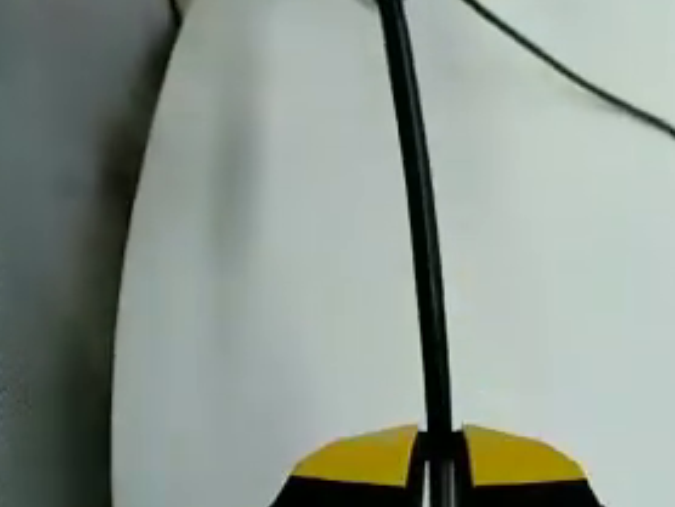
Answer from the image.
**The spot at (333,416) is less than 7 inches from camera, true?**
no

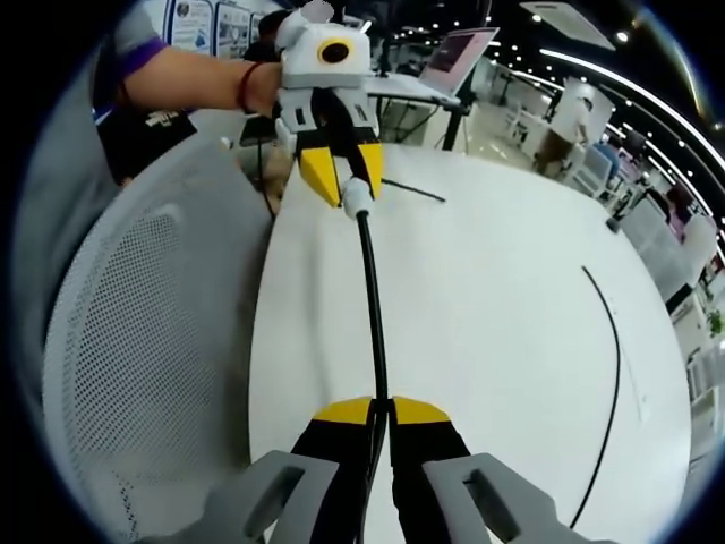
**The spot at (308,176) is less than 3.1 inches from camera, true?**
no

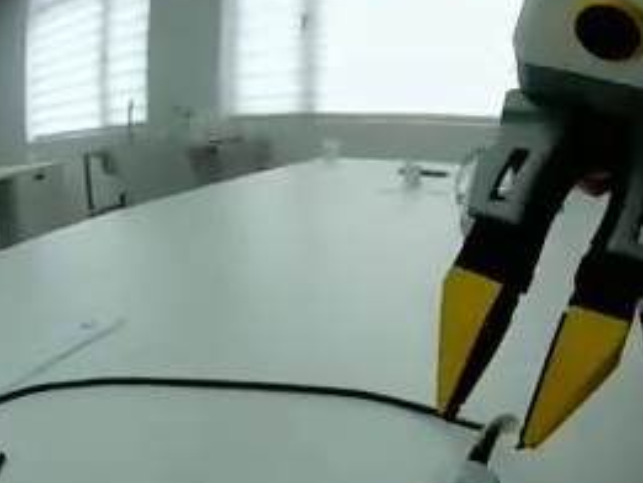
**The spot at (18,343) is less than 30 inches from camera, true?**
yes

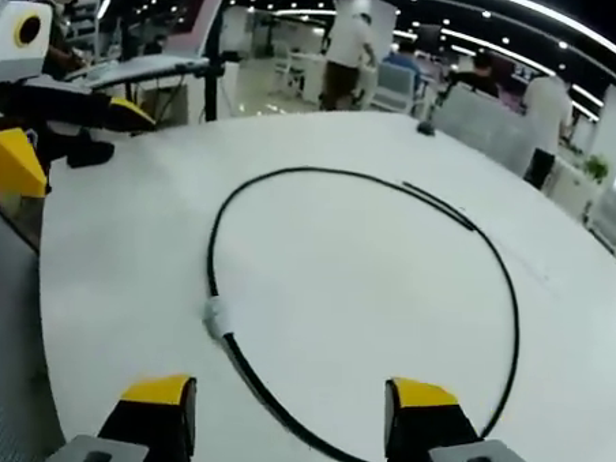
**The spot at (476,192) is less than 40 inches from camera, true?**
yes

